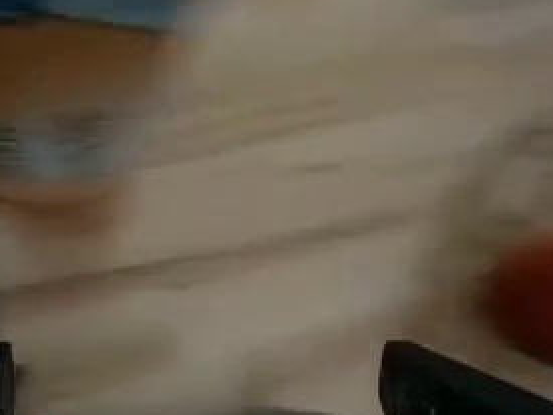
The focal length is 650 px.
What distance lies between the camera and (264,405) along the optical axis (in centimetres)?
37.5

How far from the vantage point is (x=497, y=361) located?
409 mm

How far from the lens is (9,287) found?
1.112 ft

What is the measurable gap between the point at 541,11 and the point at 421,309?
0.660 ft

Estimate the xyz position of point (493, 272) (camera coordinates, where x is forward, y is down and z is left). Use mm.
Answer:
(414, 40, -126)

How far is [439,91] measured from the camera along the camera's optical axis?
16.77 inches

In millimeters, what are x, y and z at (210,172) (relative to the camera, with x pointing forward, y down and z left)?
(380, -20, 39)

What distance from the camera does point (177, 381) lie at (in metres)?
0.362

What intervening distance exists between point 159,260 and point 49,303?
67mm

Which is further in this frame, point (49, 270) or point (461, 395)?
point (49, 270)

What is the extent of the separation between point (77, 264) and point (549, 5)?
0.333 meters

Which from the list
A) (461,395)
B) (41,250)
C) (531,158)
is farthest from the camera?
(531,158)

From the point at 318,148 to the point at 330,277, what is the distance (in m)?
0.076

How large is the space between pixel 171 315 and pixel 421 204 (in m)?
0.164

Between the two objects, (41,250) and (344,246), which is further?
(344,246)

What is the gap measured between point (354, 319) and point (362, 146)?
0.103 m

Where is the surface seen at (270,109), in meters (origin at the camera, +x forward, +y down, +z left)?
(0.394, -0.057, 0.005)

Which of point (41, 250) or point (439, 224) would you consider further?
point (439, 224)

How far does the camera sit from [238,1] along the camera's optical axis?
0.394 meters

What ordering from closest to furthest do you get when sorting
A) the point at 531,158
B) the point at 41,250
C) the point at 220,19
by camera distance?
the point at 41,250 < the point at 220,19 < the point at 531,158

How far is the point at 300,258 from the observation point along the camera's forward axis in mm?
390

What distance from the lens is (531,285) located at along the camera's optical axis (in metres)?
0.379

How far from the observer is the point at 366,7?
0.418 meters
